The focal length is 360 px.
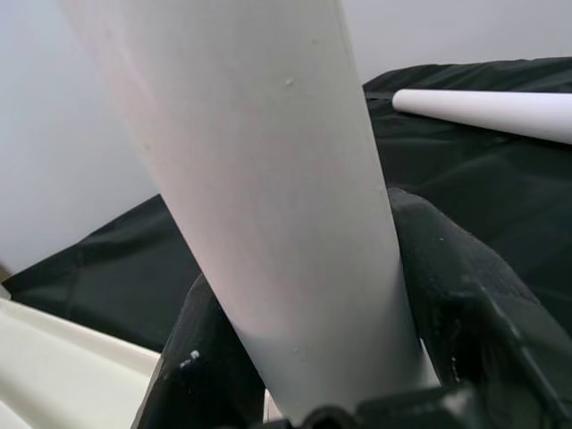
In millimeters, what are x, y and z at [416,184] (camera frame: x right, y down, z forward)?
(116, -22, 326)

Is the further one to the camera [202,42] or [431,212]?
[431,212]

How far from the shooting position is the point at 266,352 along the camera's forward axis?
65mm

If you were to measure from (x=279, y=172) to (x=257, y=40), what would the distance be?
0.062ft

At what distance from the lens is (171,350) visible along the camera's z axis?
0.198ft

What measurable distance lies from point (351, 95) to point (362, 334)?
40 millimetres

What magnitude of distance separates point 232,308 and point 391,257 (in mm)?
29

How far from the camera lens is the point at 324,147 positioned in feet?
0.181

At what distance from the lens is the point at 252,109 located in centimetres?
5.2

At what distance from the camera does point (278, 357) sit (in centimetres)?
6.4

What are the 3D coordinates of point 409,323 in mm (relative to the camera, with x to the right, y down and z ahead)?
(23, 22, 69)

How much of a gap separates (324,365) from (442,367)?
0.064 feet

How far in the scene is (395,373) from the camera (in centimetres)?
6.9

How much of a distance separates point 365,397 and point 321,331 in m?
0.019

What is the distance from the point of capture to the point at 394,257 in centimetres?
6.5

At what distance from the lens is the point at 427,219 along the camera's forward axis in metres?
0.069

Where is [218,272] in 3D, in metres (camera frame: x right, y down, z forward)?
(-0.012, 0.010, 0.060)

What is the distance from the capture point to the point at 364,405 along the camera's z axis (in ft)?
0.177
